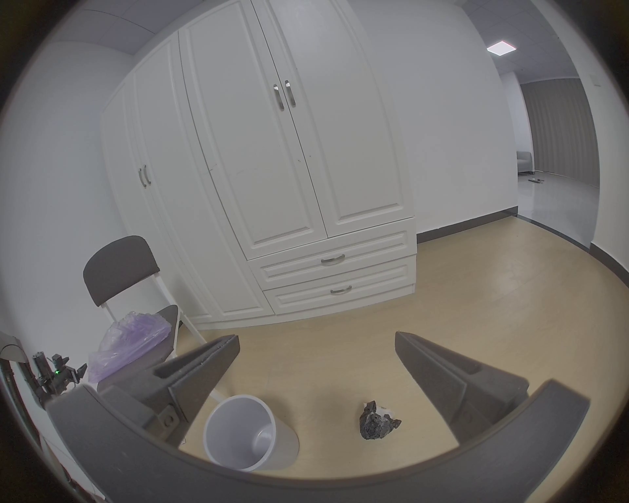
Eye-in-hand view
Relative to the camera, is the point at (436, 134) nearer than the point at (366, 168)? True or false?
False.
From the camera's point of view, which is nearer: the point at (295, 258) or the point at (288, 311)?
The point at (295, 258).
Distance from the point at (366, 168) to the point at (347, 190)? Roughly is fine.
12 centimetres.
